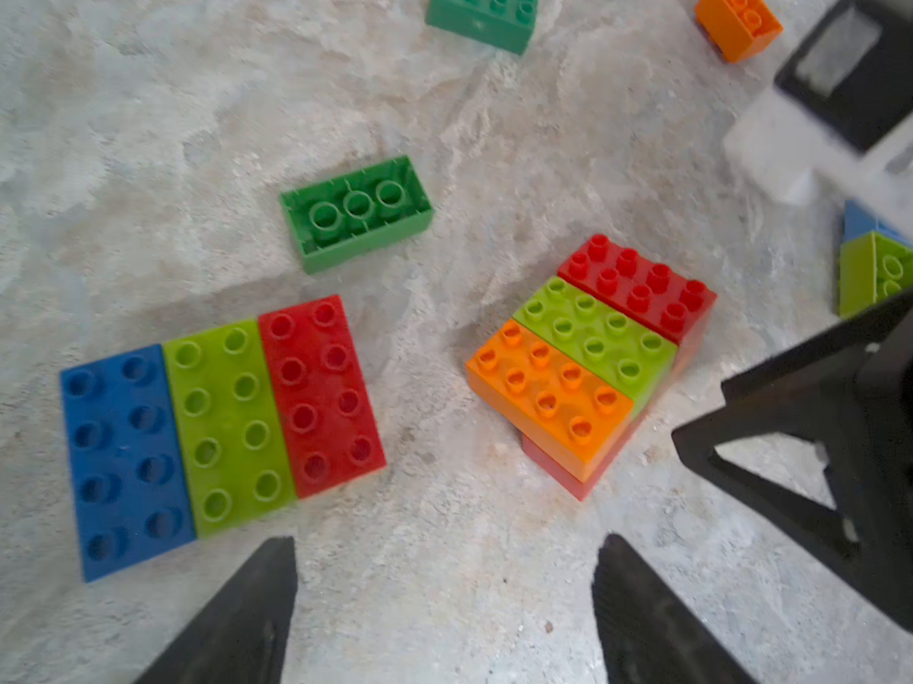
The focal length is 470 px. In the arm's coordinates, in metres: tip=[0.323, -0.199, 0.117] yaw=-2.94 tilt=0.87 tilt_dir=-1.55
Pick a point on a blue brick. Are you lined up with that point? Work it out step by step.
Blue brick: at (132, 502)
Where the gripper would land if it went straight down: (393, 518)
Offset right in the image ≈ -0.084 m
Offset up in the image ≈ 0.007 m
Image right, in the arm's axes = (cos(yaw), sin(yaw)) = (cos(-2.94), sin(-2.94)) = (-0.980, -0.200)
Image up, in the arm's axes = (-sin(yaw), cos(yaw)) = (0.200, -0.980)
Move = offset right × image right + offset up × image up = -0.084 × (-0.980, -0.200) + 0.007 × (0.200, -0.980) = (0.084, 0.010) m
Goal = tip + move = (0.323, -0.199) + (0.084, 0.010) = (0.407, -0.189) m
Length of the move = √(0.084² + 0.010²) = 0.085 m
Lined up (within 0.02 m)? 0.085 ≥ 0.02, so no
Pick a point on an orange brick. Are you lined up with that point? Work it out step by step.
Orange brick: at (563, 407)
Where the gripper would land if it went straight down: (393, 518)
Offset right in the image ≈ 0.059 m
Offset up in the image ≈ 0.037 m
Image right, in the arm's axes = (cos(yaw), sin(yaw)) = (cos(-2.94), sin(-2.94)) = (-0.980, -0.200)
Image up, in the arm's axes = (-sin(yaw), cos(yaw)) = (0.200, -0.980)
Move = offset right × image right + offset up × image up = 0.059 × (-0.980, -0.200) + 0.037 × (0.200, -0.980) = (-0.050, -0.048) m
Goal = tip + move = (0.323, -0.199) + (-0.050, -0.048) = (0.273, -0.247) m
Length of the move = √((-0.050)² + (-0.048)²) = 0.069 m
Lined up (within 0.02 m)? 0.069 ≥ 0.02, so no
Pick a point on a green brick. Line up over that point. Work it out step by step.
Green brick: at (485, 7)
Where the gripper would land if it went straight down: (393, 518)
Offset right in the image ≈ 0.039 m
Offset up in the image ≈ 0.248 m
Image right, in the arm's axes = (cos(yaw), sin(yaw)) = (cos(-2.94), sin(-2.94)) = (-0.980, -0.200)
Image up, in the arm's axes = (-sin(yaw), cos(yaw)) = (0.200, -0.980)
Move = offset right × image right + offset up × image up = 0.039 × (-0.980, -0.200) + 0.248 × (0.200, -0.980) = (0.011, -0.251) m
Goal = tip + move = (0.323, -0.199) + (0.011, -0.251) = (0.334, -0.450) m
Length of the move = √(0.011² + (-0.251)²) = 0.251 m
Lined up to begin with (within 0.02 m)? 0.251 ≥ 0.02, so no
